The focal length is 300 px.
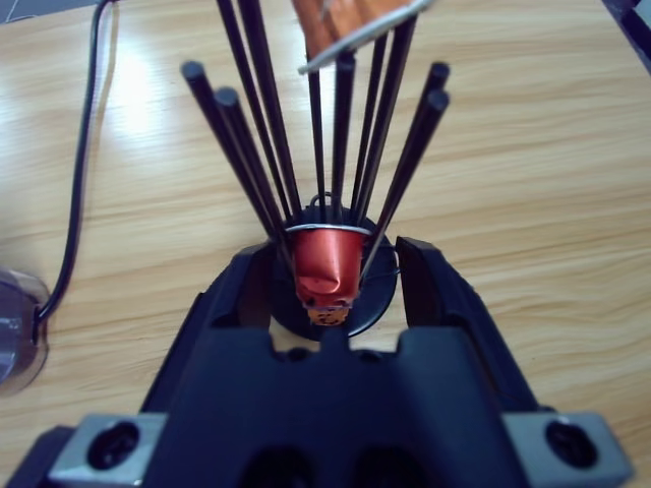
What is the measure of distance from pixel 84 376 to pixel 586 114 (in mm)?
501

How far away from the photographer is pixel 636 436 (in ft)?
0.70

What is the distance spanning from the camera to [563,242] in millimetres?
258

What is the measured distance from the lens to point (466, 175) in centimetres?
27.5

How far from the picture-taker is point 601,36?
1.096 ft

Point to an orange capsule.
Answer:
(351, 22)

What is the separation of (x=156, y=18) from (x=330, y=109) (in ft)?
0.74

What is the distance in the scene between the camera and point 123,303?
0.765 ft

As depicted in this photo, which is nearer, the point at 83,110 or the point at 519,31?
the point at 83,110

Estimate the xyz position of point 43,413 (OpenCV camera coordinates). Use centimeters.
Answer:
(-20.8, 11.1, 20.8)

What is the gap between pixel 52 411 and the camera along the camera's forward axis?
209 mm

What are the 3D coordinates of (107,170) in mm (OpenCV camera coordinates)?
(-201, -78, 266)

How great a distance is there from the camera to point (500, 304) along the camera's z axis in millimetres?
241

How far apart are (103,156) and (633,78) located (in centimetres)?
55.1

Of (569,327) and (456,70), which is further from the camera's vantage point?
(456,70)

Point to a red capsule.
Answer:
(328, 272)

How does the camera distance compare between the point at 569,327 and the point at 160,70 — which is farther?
the point at 160,70

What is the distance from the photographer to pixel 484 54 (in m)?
0.32

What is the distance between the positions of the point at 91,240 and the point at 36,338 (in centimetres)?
8.2
